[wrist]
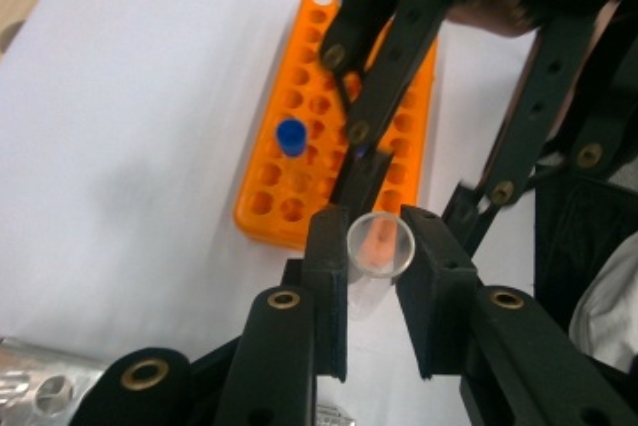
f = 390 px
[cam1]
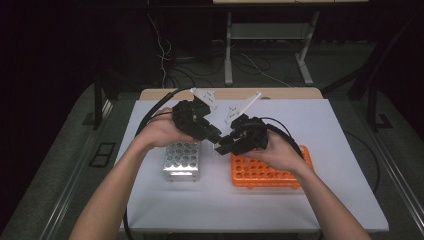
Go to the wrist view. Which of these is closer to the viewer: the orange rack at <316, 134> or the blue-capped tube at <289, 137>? blue-capped tube
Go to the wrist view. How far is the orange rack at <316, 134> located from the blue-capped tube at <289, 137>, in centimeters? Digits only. 10.5
